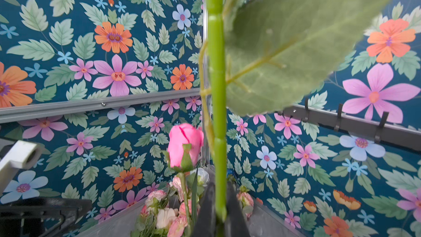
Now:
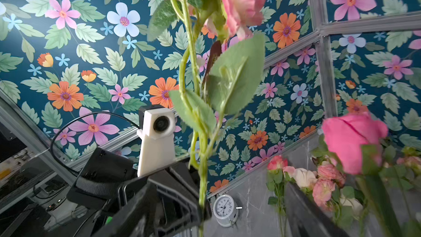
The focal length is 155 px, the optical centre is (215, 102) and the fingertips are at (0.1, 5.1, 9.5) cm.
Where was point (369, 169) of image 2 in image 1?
[186, 163]
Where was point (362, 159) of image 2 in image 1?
[182, 155]
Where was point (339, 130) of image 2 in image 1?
[175, 134]
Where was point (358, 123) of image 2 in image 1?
[188, 130]
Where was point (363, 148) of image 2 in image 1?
[184, 146]
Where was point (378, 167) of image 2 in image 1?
[192, 162]
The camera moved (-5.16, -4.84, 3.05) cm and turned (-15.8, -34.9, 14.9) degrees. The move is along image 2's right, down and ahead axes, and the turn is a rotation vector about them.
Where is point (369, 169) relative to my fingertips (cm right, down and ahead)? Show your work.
Match in image 1: (186, 163)
Lens distortion: small
Corrected for the turn = (186, 163) rotated by (15.8, 34.9, -14.9) degrees = (295, 113)
Shift in x = 295 - 369 = -74 px
Pixels from centre = 295 - 215 = 80 px
Depth = (focal length × move right - pixels from centre × move ahead) / shift = (155 × (-5.16) - 80 × 3.05) / (-74) = (-799.8 - 244) / (-74) = -1043.8 / (-74) = 14.1 cm
Right of the camera ≈ 14.0 cm
Down from the camera ≈ 5.7 cm
From the fingertips = (right, down, depth) - fingertips = (14.0, 5.7, 14.1) - (0.1, 5.1, 9.5) = (13.9, 0.6, 4.6) cm
Between the fingers? no
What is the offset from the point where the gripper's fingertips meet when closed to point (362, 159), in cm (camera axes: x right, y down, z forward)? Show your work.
Match in image 1: (182, 155)
Lens distortion: small
Corrected for the turn = (182, 155) rotated by (15.8, 34.9, -14.9) degrees = (289, 106)
Shift in x = 289 - 362 = -73 px
Pixels from centre = 289 - 215 = 74 px
Depth = (focal length × move right - pixels from centre × move ahead) / shift = (155 × (-5.16) - 74 × 3.05) / (-73) = (-799.8 - 225.7) / (-73) = -1025.5 / (-73) = 14.0 cm
Right of the camera ≈ 13.3 cm
Down from the camera ≈ 4.9 cm
From the fingertips = (right, down, depth) - fingertips = (13.3, 4.9, 14.0) - (0.1, 5.1, 9.5) = (13.2, -0.2, 4.5) cm
Between the fingers? no
